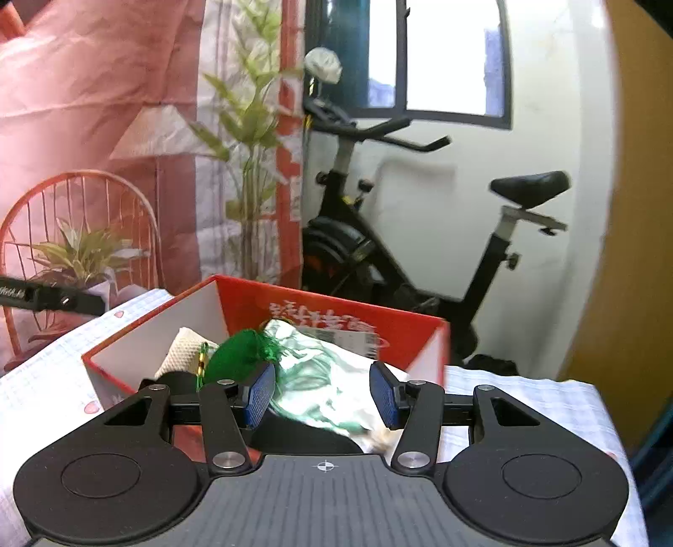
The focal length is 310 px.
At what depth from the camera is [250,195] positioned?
942 millimetres

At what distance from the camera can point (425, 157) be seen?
1.222 metres

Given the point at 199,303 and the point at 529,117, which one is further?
the point at 529,117

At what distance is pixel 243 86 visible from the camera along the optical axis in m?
0.764

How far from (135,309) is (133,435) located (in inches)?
26.27

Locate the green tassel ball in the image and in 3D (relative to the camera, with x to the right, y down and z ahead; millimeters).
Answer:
[236,358], at (-77, 58, 271)

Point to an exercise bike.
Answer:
[379,236]

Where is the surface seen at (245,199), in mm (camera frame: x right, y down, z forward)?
(-238, -294, 927)

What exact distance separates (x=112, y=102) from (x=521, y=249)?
1.437m

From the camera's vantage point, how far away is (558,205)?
942 millimetres

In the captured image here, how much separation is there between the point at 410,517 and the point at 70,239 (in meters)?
0.760

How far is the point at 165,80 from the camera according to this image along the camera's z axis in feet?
1.890

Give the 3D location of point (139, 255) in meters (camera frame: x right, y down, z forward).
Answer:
(-0.459, -0.097, 0.692)

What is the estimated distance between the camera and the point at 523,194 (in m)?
0.755

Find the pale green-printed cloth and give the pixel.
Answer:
(332, 379)

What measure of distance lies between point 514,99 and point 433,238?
768 mm

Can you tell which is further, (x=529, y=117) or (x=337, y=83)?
(x=337, y=83)

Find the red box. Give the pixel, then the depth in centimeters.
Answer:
(337, 320), 39.4 centimeters

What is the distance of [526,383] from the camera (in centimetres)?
43.7

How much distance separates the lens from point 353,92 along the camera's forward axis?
4.800 feet

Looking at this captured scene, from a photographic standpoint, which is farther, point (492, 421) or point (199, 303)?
point (199, 303)
